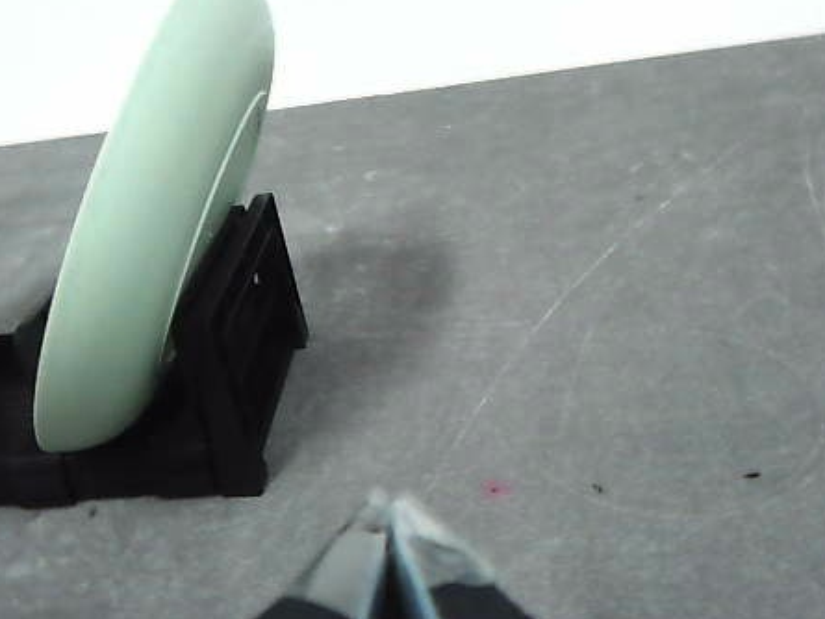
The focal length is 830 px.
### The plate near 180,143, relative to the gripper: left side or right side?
left

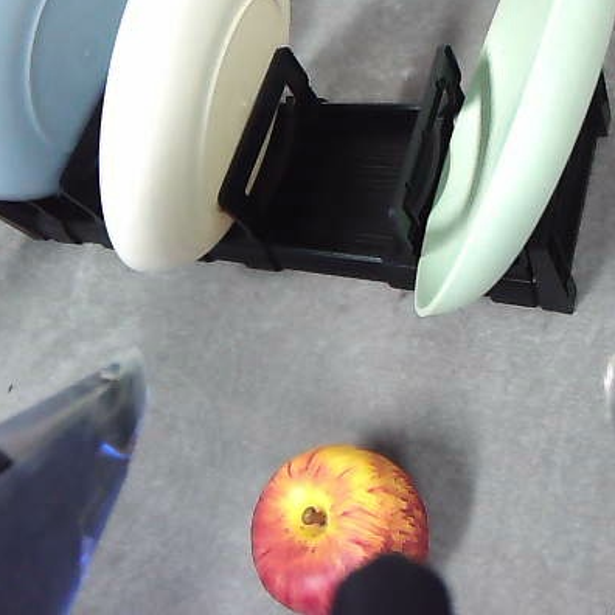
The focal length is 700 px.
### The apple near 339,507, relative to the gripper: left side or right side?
left

